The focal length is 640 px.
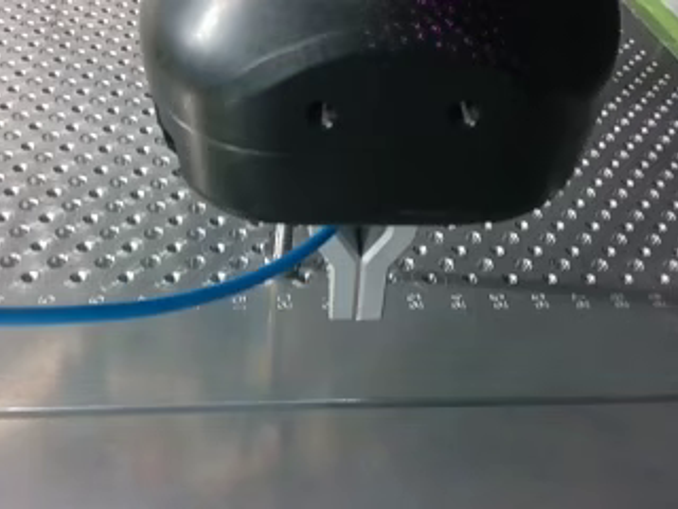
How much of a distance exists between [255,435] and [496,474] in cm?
8.8

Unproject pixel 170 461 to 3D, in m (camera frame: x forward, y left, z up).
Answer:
(0.219, 0.058, -0.072)

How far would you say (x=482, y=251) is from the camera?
1.071 ft

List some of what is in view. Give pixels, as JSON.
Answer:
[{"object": "blue cable", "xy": [115, 308]}]

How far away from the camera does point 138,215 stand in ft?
1.03

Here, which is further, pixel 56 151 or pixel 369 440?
pixel 56 151

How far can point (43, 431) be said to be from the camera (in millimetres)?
220

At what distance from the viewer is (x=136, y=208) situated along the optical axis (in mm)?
315

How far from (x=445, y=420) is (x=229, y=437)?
0.08 m

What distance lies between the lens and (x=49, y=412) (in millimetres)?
226

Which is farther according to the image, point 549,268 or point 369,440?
point 549,268

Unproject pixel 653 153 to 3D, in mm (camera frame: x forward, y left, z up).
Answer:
(421, -198, 63)

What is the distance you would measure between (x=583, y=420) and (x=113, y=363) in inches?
7.30

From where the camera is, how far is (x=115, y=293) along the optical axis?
0.27 meters

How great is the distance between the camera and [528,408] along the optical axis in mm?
258

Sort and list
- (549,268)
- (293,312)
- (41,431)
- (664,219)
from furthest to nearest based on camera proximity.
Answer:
1. (664,219)
2. (549,268)
3. (293,312)
4. (41,431)

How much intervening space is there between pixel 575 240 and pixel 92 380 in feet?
0.81

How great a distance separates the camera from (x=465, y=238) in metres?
0.33
